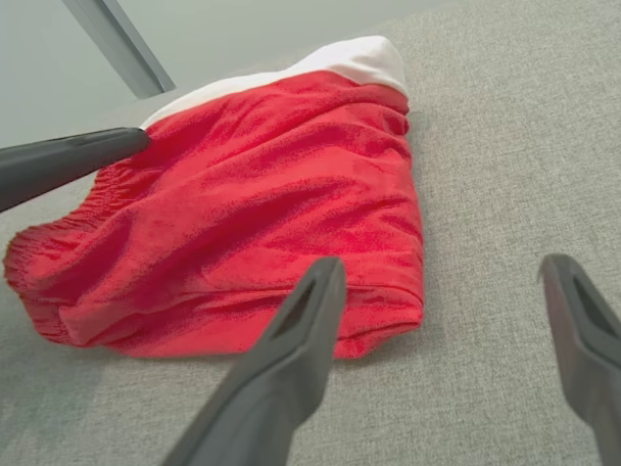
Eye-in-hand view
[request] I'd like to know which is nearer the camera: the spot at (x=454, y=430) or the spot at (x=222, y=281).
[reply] spot at (x=454, y=430)
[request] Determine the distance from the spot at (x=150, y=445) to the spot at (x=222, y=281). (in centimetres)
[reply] 7.1
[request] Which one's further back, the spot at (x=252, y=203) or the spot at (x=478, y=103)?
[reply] spot at (x=478, y=103)
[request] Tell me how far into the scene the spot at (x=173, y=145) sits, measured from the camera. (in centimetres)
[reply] 24.4
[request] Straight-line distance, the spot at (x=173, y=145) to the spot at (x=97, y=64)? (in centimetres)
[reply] 63.8
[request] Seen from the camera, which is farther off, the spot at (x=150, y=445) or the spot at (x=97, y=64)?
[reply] spot at (x=97, y=64)
